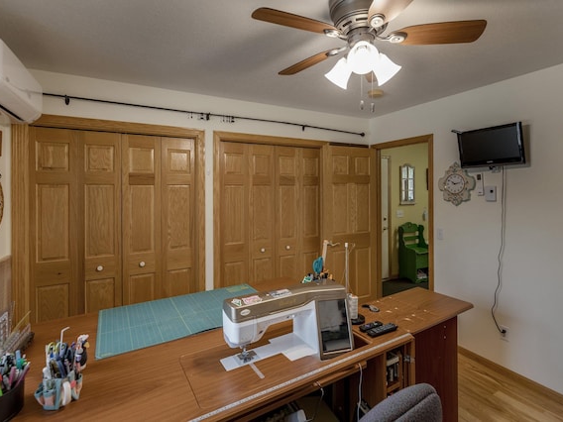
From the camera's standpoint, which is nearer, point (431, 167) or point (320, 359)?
point (320, 359)

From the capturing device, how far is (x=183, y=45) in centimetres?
183

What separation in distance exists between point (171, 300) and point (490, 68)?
275cm

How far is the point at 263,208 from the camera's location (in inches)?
123

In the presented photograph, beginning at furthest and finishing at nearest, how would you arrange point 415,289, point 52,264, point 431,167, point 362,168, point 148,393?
point 362,168
point 431,167
point 52,264
point 415,289
point 148,393

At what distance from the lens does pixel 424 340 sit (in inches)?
66.7

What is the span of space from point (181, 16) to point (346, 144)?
2.40 metres

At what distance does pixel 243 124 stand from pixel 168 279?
161cm

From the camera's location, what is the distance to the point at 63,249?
236 cm

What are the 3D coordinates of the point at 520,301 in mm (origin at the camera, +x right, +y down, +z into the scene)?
(1911, 723, 2346)

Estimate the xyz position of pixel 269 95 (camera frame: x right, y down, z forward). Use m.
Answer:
(-0.11, -1.07, 2.79)

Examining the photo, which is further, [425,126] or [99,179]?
[425,126]

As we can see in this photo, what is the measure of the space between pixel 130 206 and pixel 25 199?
0.67 metres

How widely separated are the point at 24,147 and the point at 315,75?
7.11 feet

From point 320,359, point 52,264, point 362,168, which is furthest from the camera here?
point 362,168

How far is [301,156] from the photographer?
10.9 feet

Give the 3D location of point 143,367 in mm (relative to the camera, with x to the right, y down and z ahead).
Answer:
(-534, 603, 1171)

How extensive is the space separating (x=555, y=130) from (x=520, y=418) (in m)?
2.03

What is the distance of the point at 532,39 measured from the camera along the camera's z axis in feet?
5.69

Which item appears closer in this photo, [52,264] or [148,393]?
[148,393]

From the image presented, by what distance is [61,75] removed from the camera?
88.8 inches

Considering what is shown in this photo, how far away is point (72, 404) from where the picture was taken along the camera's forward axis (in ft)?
3.16

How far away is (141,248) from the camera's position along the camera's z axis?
103 inches
